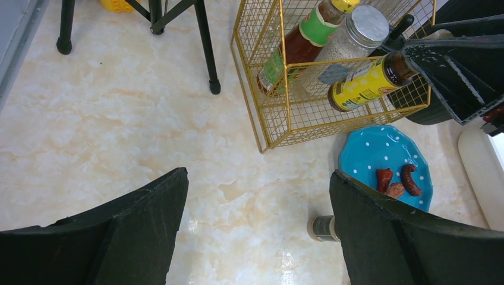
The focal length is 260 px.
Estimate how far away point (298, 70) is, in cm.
34.7
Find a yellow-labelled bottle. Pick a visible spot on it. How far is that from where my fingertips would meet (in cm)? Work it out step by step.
Where the fingertips would meet: pixel (256, 175), depth ~ 14.9 cm
Yellow-labelled bottle: pixel (363, 83), depth ~ 28.6 cm
Ahead = object depth - fingertip depth = 28.6 - 14.9 = 13.7 cm
Right of the fingertips ~ 12.0 cm
Down from the fingertips ~ -8.6 cm
Distance = sqrt(ahead**2 + right**2 + down**2) = sqrt(13.7**2 + 12.0**2 + (-8.6)**2) = 20.1 cm
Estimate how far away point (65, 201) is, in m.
0.333
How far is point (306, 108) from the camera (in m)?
0.480
